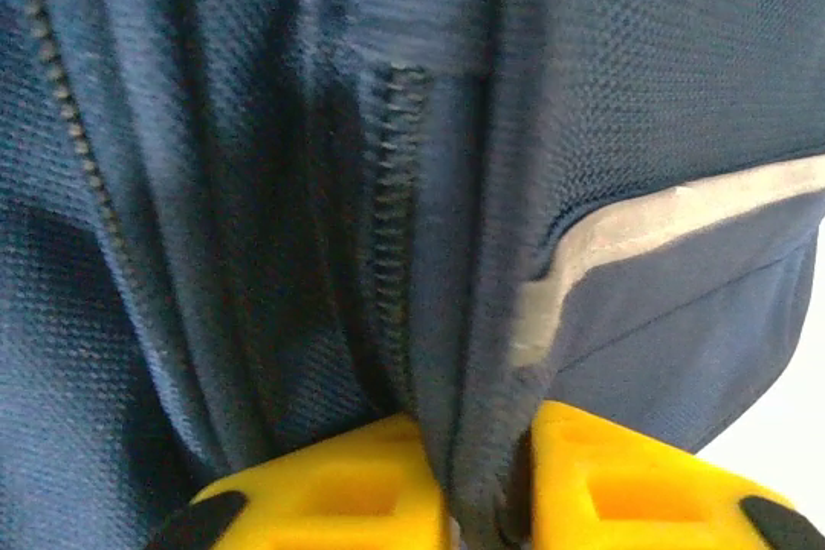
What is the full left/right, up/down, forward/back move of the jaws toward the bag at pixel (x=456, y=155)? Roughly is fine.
left by 0 centimetres, up by 5 centimetres, back by 1 centimetre
